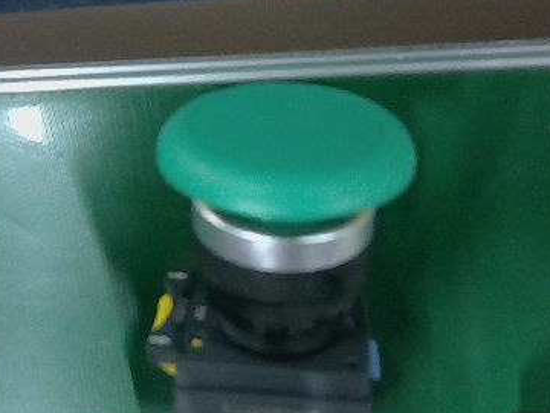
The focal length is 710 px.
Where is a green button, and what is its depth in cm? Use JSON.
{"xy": [275, 153], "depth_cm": 11.8}
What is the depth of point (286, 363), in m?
0.125
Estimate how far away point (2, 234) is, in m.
0.142
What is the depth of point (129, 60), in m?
0.197
